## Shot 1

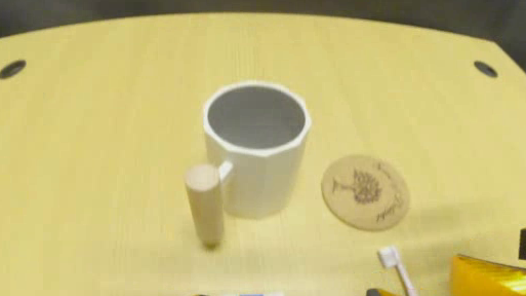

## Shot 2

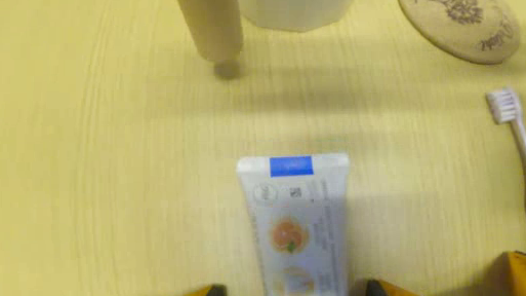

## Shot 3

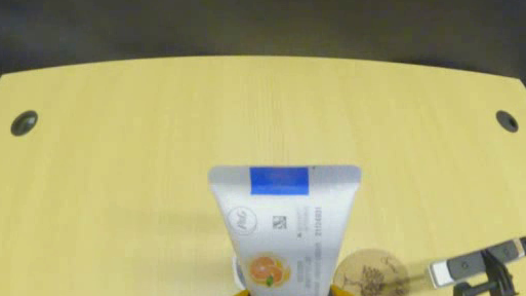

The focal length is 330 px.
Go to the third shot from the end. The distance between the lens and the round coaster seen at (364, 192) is 13.9 inches.
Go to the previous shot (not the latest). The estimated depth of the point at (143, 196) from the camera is 6.9 inches.
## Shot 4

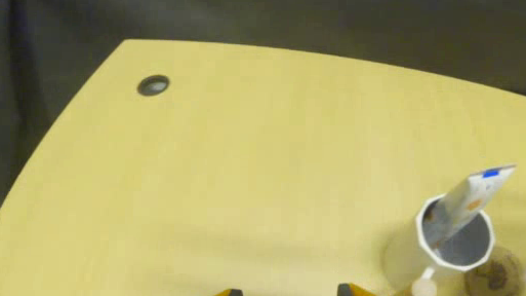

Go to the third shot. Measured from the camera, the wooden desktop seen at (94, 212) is 16.4 inches away.
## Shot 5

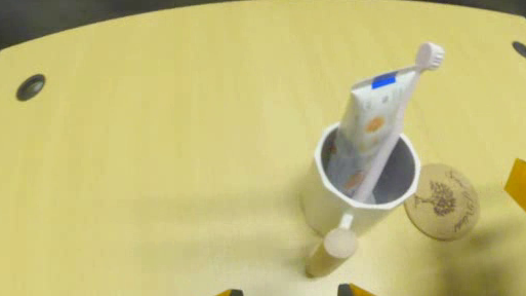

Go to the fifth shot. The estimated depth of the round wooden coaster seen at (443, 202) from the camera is 11.5 inches.
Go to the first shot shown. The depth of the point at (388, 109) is 18.1 inches.
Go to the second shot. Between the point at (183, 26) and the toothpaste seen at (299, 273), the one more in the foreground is the toothpaste seen at (299, 273).
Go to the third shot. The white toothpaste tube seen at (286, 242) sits 3.7 inches from the camera.
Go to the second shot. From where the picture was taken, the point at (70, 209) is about 6.9 inches away.
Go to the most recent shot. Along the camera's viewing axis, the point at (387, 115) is 6.9 inches out.
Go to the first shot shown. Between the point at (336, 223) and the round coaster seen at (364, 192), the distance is 2.2 inches.
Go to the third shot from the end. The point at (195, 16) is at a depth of 21.3 inches.
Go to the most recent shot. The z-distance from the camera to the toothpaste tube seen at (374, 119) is 6.9 inches.
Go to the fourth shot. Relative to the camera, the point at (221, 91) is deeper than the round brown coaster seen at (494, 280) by 8.2 inches.
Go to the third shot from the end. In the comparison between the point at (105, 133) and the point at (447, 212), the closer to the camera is the point at (447, 212).
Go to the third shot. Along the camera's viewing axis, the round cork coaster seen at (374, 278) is 14.8 inches out.
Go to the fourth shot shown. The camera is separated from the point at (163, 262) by 12.1 inches.
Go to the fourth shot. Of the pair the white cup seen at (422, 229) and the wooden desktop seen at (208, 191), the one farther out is the wooden desktop.
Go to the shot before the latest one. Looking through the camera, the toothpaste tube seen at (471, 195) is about 7.7 inches away.
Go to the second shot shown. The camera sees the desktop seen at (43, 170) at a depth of 7.2 inches.
